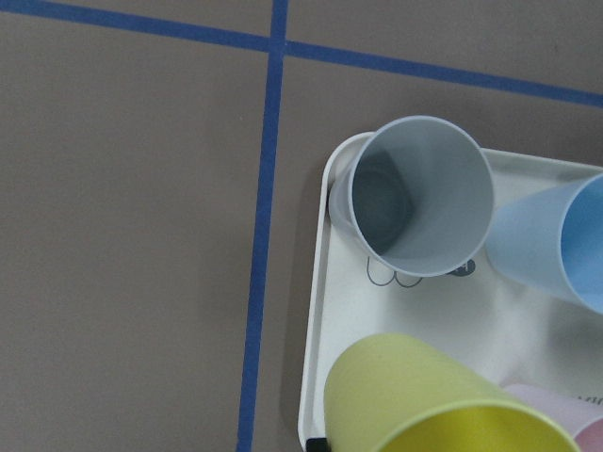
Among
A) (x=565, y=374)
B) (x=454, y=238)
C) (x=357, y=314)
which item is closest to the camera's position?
(x=454, y=238)

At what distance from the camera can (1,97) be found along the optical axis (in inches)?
10.09

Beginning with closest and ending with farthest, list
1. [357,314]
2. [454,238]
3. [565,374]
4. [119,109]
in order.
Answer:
[454,238] → [119,109] → [357,314] → [565,374]

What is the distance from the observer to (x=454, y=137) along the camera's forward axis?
0.23 m

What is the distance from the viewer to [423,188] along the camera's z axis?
10.91 inches

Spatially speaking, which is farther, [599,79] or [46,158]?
[599,79]

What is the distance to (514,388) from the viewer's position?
0.31 metres

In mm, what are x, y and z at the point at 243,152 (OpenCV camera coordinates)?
(-38, -49, 282)

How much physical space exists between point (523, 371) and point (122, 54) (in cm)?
34.6

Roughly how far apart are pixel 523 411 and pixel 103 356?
230 mm

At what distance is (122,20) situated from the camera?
0.881 ft

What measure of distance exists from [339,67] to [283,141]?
0.210 ft

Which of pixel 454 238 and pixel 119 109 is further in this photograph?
pixel 119 109

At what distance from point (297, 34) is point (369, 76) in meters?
0.06

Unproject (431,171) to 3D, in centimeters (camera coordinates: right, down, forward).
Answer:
(7.7, -3.4, 26.0)

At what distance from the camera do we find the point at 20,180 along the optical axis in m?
0.26

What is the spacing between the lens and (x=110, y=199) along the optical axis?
26.7 cm

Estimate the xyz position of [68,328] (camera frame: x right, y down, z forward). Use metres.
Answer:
(-0.140, 0.060, 0.263)

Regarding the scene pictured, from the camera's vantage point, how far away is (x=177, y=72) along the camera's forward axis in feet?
0.90

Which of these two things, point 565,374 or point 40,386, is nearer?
point 40,386

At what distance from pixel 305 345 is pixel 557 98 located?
258mm

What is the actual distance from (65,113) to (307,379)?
0.725 feet

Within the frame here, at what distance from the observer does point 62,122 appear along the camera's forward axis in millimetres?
262
